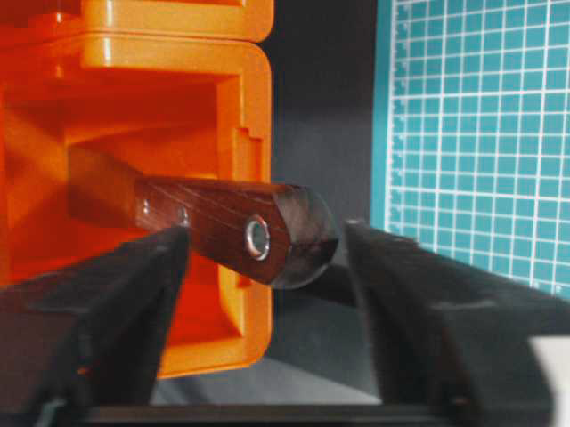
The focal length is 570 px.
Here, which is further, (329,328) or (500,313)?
(329,328)

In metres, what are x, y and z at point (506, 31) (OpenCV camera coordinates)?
(0.112, -0.087, 0.274)

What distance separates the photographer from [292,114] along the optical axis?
36.5 centimetres

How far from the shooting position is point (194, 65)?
0.168m

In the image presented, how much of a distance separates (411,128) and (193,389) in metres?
0.260

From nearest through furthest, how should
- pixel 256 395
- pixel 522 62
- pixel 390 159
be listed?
pixel 522 62 < pixel 390 159 < pixel 256 395

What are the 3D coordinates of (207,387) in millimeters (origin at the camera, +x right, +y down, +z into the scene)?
(-51, 134, 426)

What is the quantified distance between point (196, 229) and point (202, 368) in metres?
0.046

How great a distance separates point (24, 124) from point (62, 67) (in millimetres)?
113

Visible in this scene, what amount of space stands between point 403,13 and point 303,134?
0.309 feet

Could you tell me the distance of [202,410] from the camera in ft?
0.245

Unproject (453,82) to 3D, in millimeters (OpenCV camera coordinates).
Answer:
(93, -66, 293)

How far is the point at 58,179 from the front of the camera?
0.291 meters

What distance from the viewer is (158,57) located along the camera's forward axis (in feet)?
0.536

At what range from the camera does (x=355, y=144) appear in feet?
1.101

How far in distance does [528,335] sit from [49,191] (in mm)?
260

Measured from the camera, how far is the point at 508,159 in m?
0.278

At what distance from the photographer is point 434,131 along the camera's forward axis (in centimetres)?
30.2

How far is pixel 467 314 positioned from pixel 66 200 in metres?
0.255

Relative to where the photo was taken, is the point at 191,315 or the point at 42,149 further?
the point at 42,149

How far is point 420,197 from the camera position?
31.1cm

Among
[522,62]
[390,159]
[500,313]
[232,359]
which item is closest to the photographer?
[500,313]

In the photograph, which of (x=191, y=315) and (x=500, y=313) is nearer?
(x=500, y=313)
